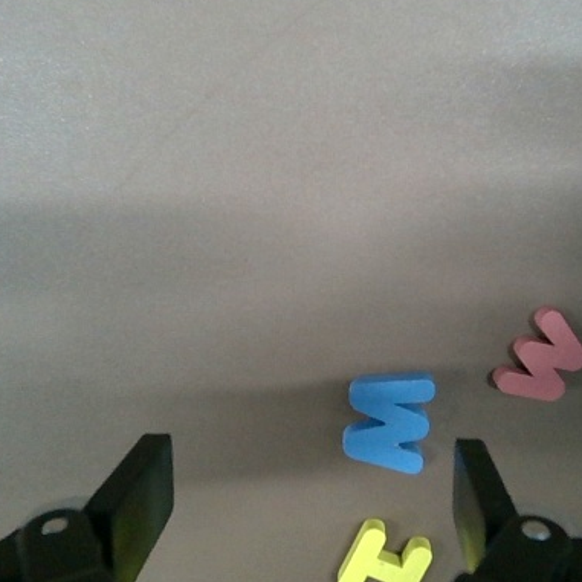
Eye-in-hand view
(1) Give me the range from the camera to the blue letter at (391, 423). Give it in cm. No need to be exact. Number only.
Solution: 22
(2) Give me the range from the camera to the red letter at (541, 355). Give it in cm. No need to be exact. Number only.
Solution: 22
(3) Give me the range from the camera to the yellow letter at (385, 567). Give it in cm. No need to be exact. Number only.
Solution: 23
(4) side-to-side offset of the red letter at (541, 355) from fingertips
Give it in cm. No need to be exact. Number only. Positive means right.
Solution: +8
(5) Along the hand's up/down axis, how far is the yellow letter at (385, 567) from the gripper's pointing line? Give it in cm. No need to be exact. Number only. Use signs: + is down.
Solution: +7
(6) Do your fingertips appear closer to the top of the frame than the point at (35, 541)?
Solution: yes
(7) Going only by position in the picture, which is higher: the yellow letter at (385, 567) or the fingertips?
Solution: the fingertips
